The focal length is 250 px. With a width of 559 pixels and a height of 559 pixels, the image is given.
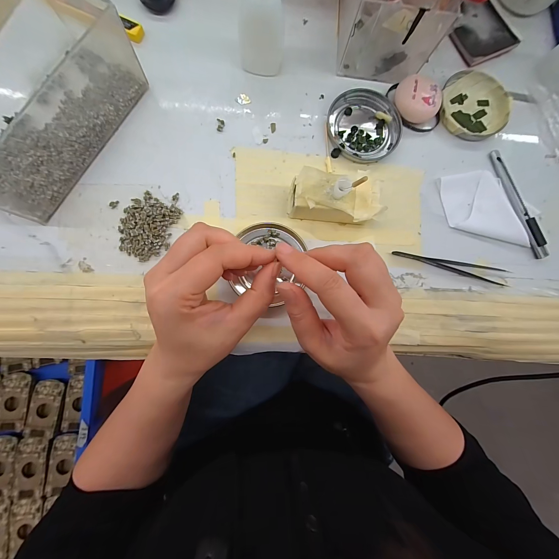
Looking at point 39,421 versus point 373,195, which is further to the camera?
point 39,421

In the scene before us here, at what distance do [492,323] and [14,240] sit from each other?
0.467 meters

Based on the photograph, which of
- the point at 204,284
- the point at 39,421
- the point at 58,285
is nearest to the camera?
the point at 204,284

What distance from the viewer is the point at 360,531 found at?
6.60 inches

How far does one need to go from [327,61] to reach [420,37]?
93 millimetres

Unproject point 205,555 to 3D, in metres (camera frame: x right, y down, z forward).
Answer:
(-0.043, 0.161, 0.149)

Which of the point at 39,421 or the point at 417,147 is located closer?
the point at 417,147

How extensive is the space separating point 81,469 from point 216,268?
264mm

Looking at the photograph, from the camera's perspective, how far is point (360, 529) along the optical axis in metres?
0.168

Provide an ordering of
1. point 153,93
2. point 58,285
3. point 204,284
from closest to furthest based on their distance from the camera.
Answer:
point 204,284
point 58,285
point 153,93

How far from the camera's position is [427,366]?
1.015m

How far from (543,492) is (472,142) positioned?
192.1 cm

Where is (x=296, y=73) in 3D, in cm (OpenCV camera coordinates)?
(1.8, -22.4, 27.6)

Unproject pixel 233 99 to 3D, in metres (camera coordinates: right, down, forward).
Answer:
(-0.049, -0.189, 0.266)

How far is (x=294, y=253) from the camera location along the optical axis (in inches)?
6.68

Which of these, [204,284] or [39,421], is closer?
[204,284]

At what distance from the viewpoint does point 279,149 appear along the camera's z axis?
266 mm

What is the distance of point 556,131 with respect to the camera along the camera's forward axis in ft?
0.954

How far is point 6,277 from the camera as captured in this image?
0.227 metres

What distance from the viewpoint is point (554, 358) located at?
273 millimetres

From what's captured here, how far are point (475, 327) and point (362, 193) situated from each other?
0.179 metres

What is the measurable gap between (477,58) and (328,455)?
0.463 meters

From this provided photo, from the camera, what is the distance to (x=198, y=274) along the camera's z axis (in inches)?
6.03
